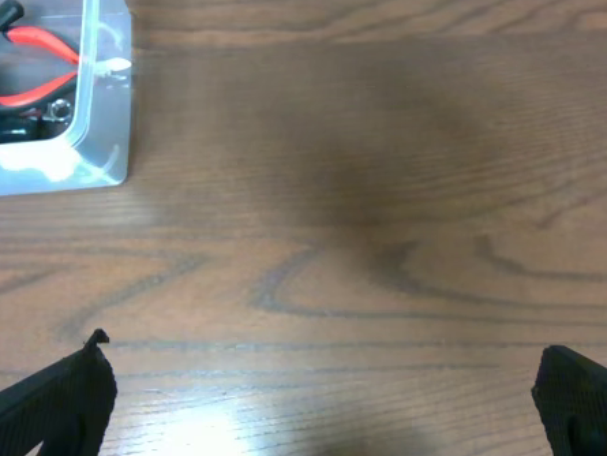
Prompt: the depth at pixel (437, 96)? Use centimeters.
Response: 36.6 cm.

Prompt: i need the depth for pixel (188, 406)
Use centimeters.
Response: 30.9 cm.

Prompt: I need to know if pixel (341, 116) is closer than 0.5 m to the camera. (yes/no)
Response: Yes.

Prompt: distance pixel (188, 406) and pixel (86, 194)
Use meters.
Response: 0.177 m.

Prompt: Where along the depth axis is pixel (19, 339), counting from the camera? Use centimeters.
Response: 32.1 cm.

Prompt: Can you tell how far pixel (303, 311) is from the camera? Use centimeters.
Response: 32.4 cm.

